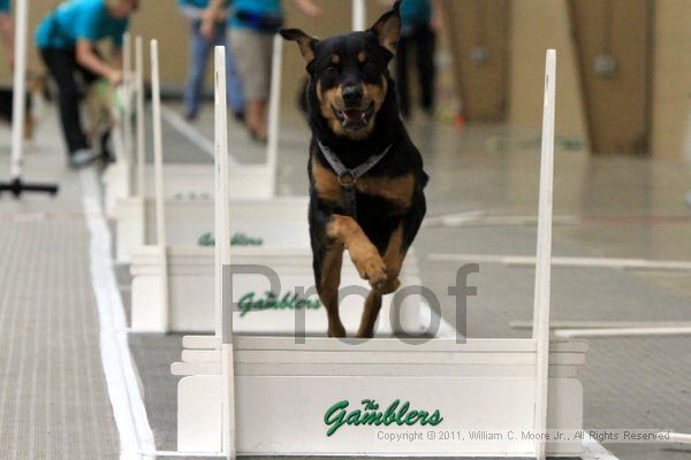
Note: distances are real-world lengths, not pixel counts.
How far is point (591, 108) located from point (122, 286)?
53.3 feet

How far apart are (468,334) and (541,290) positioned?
13.6 ft

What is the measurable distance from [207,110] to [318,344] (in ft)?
130

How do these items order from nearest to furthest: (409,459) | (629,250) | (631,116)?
(409,459) < (629,250) < (631,116)

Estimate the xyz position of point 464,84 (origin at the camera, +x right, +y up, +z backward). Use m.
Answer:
(1.81, 2.21, -45.81)

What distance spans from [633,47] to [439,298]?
52.4 ft

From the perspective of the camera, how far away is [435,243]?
63.8 feet

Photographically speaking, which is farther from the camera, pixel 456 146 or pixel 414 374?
pixel 456 146

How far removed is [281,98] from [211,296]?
4025 cm

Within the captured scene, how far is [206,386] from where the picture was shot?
30.2ft

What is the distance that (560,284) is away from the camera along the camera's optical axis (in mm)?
16266

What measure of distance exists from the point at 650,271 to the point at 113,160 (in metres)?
14.6

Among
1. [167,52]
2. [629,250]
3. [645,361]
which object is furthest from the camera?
[167,52]

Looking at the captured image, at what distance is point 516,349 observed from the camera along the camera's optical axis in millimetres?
9320

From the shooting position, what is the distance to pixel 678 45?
1138 inches

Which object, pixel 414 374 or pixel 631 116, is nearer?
pixel 414 374

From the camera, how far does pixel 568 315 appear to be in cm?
1427

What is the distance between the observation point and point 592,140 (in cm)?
3228

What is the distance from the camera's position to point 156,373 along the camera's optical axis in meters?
11.7

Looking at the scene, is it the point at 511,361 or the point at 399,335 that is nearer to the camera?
the point at 511,361

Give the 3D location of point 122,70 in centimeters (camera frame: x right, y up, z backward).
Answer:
(-211, 151, -2848)

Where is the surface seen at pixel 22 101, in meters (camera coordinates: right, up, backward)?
(-2.52, 1.00, -23.50)

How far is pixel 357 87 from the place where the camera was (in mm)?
10180
